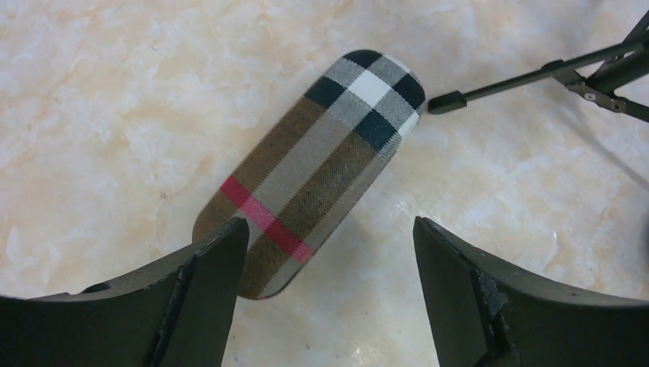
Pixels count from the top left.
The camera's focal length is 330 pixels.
closest to fingertips? the plaid case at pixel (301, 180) / the small tripod
The plaid case.

